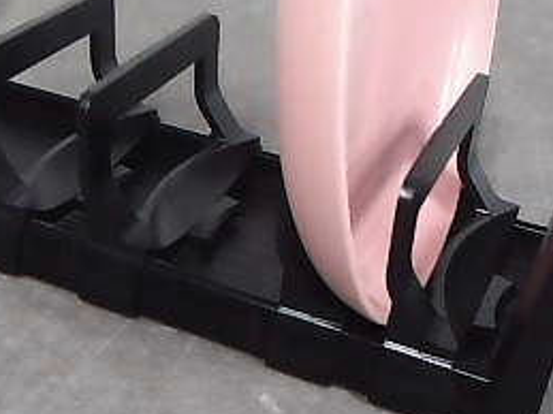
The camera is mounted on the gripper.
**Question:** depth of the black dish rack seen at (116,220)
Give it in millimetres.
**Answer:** 345mm

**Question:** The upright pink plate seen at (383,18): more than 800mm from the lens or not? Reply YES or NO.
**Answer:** NO

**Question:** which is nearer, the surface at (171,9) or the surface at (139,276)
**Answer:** the surface at (139,276)

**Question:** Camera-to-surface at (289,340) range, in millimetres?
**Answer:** 320mm

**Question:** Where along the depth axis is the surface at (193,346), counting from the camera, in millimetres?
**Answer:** 331mm

